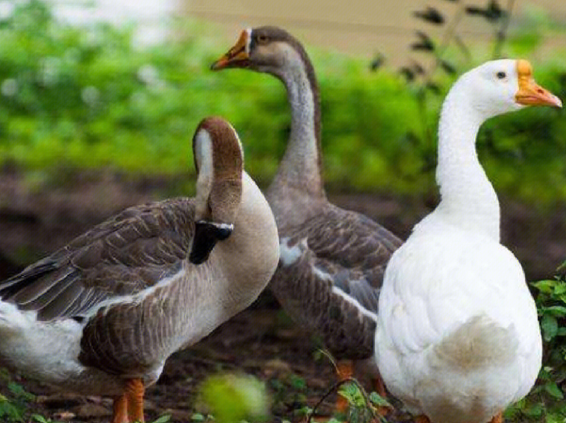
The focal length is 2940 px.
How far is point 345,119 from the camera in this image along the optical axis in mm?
23344

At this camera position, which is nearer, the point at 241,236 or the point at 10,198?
the point at 241,236

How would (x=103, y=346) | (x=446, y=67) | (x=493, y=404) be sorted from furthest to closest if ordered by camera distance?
(x=446, y=67), (x=103, y=346), (x=493, y=404)

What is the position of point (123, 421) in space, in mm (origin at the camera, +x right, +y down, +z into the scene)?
(-688, 907, 12687)

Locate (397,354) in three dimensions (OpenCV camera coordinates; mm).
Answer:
(416, 521, 10672)

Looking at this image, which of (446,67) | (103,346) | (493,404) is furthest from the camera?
(446,67)

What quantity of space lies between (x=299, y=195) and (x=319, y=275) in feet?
3.51

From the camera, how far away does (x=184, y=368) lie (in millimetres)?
15718

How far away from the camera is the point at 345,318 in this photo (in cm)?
1392

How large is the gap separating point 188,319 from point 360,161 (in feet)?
40.9

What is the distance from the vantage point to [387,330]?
35.7 feet

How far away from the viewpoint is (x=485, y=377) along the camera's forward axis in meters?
10.1

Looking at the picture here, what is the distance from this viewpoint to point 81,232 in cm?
2164

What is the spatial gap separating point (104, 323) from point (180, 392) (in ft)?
8.39

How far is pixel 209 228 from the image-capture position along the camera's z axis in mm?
11758

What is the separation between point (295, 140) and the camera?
1555cm

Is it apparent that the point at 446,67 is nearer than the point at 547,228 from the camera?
Yes

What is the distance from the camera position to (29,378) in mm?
14757

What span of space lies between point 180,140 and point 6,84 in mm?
1590

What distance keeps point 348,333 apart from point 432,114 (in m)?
9.61

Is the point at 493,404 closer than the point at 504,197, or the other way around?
the point at 493,404

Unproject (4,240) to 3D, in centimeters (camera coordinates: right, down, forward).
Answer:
(-204, 21, 2155)

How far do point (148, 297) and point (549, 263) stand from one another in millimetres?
8760
